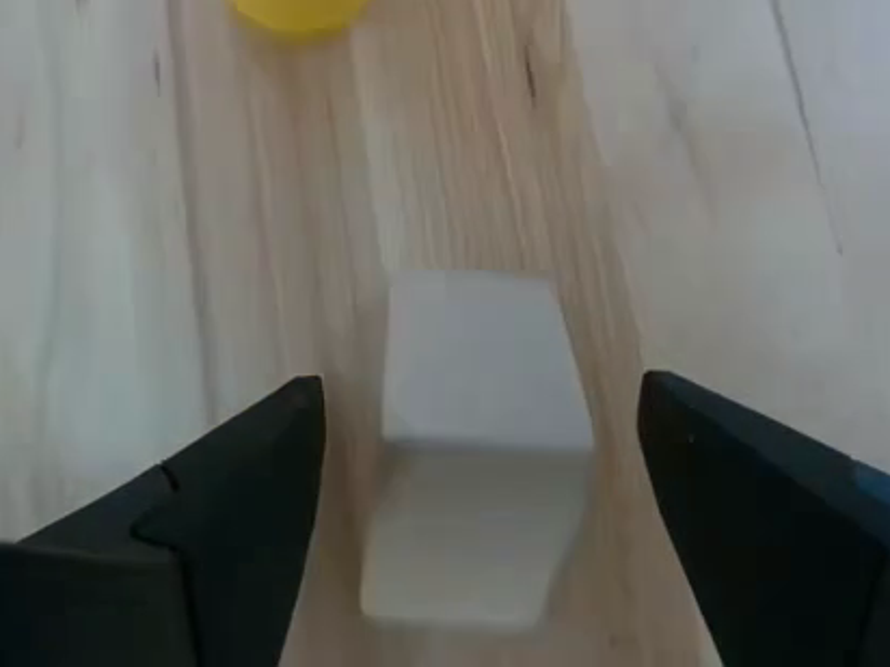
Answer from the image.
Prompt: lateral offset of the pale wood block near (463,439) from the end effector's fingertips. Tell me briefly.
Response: Roughly 0.003 metres left.

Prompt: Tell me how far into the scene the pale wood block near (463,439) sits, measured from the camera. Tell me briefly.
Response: Roughly 0.114 metres.

